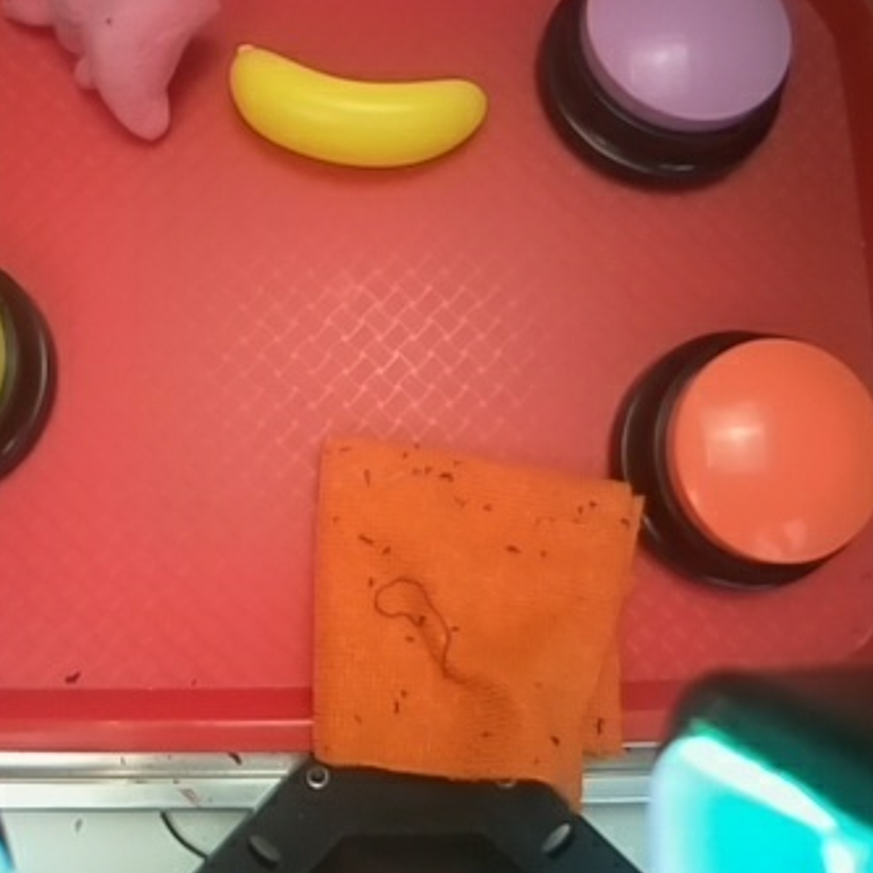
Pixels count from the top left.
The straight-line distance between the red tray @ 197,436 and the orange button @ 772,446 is 186 millimetres.
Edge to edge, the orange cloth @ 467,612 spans 99 millimetres.
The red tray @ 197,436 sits 296 millimetres from the camera.
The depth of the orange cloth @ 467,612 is 273 millimetres.
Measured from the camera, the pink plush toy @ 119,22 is 285 millimetres away.
